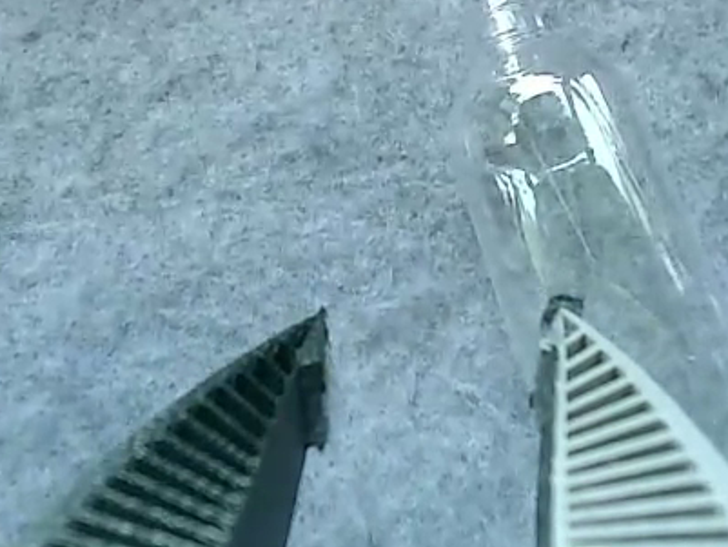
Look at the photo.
Query: Find the distance between the spot at pixel (474, 0) and the camera. Give it in mm. Return JSON.
Result: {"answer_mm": 213}
Query: What's the depth of the spot at pixel (531, 160) in this frame (mm)? Return JSON.
Result: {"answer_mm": 199}
Query: How far from the spot at pixel (445, 506) is the spot at pixel (525, 229) (mm)? Return JSON.
Result: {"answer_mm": 65}
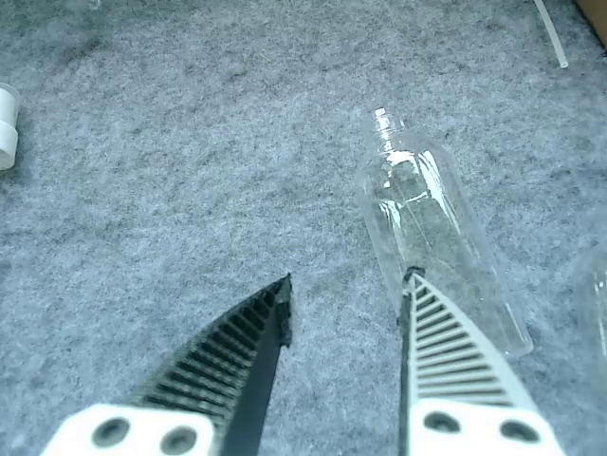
Query: Find the distance between the spot at pixel (70, 81) and the camera. Give it in mm. Return JSON.
Result: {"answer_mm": 234}
Query: What's the depth of the spot at pixel (199, 79) in this frame (mm)? Return JSON.
Result: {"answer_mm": 229}
Query: How far from the spot at pixel (163, 134) is the spot at pixel (285, 297) (mm)? Return JSON.
Result: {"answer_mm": 133}
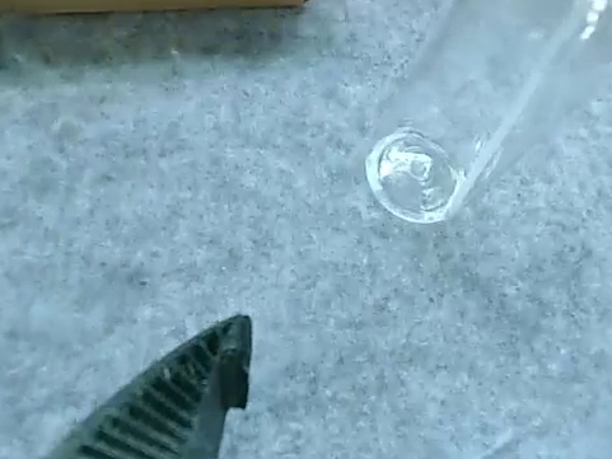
Query: Find the distance between the spot at pixel (220, 207) and the camera. Give it in mm. Return JSON.
Result: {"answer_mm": 184}
Query: What's the depth of the spot at pixel (299, 97) in this frame (mm)? Return JSON.
Result: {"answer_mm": 210}
Query: How far from the spot at pixel (220, 207) is the spot at pixel (438, 5) (mm)? Return JSON.
Result: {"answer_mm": 141}
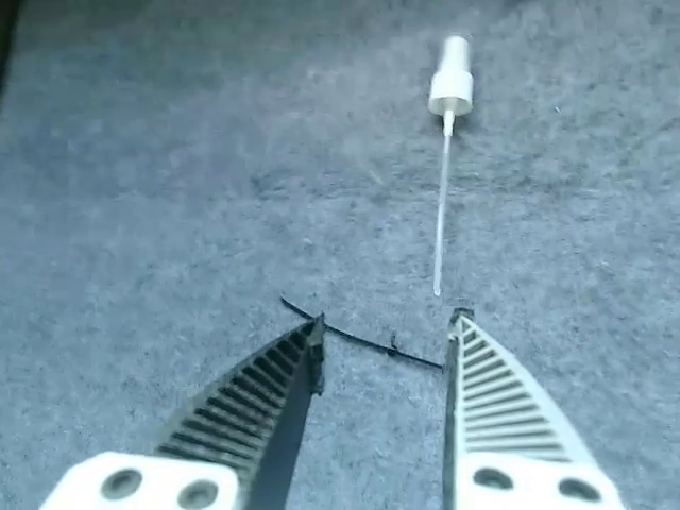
Query: Find the distance between the spot at pixel (483, 274) and the camera. Give it in mm. Return JSON.
Result: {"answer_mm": 248}
Query: What's the depth of the spot at pixel (200, 165) in this frame (mm)? Return JSON.
Result: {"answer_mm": 326}
Query: How far from the spot at pixel (128, 482) is the spot at pixel (120, 64) (mm)? Return JSON.
Result: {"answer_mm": 370}
